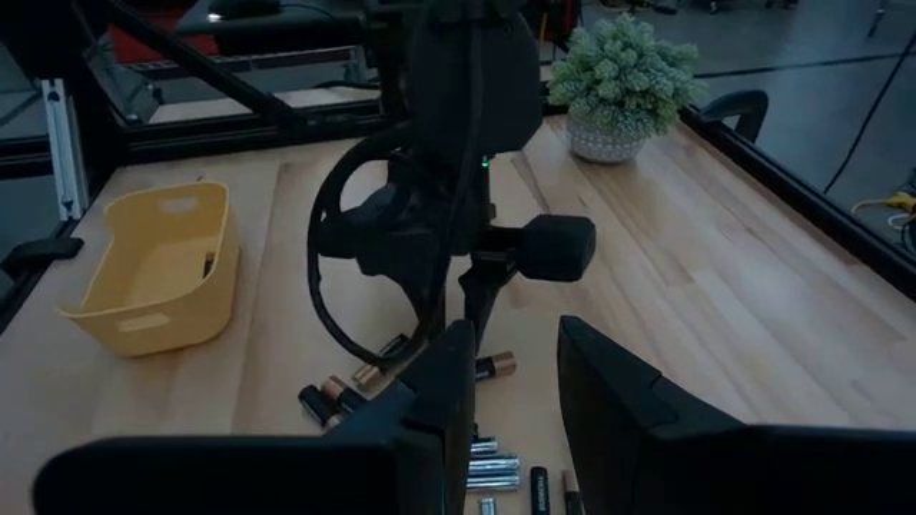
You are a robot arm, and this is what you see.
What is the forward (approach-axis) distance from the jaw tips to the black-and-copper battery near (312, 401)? approximately 15.6 cm
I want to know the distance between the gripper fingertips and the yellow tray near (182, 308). approximately 29.7 cm
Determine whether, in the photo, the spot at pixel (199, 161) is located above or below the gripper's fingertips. above
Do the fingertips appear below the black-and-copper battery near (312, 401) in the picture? no
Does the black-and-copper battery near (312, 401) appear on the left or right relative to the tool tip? left
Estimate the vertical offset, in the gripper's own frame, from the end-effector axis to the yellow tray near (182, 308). down by 8.9 cm
